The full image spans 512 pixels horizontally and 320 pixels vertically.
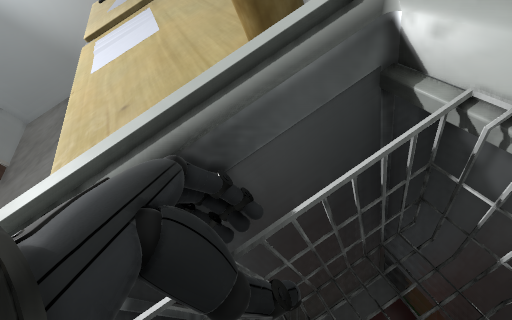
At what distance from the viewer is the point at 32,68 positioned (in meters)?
2.828

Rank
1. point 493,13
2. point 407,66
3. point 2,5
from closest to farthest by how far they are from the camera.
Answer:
1. point 493,13
2. point 407,66
3. point 2,5

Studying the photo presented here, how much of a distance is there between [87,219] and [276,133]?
0.133 meters

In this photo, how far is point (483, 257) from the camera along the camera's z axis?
22.4 centimetres

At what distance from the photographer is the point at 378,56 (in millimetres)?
173

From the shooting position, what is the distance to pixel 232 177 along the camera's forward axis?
183mm

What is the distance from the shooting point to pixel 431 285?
391mm

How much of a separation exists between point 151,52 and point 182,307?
0.537m

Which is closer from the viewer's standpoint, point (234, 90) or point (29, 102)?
point (234, 90)

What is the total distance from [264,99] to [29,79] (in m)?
3.957

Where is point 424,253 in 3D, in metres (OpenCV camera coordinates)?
(0.237, 0.132, 0.338)

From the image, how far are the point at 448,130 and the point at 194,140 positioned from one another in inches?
6.95

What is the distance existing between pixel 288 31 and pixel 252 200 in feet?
0.397

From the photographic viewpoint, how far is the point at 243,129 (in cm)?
16.1

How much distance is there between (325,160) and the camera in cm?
22.3

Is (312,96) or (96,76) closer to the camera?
(312,96)

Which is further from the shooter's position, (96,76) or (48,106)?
(48,106)

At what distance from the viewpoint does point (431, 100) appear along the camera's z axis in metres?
0.150

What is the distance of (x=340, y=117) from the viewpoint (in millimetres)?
195

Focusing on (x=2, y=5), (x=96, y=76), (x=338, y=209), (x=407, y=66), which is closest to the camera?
(x=407, y=66)

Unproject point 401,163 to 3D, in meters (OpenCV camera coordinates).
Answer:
(0.152, 0.004, 0.250)

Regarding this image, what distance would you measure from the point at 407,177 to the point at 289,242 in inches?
6.68

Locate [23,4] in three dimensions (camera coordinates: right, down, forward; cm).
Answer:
(-241.3, -161.4, 249.3)
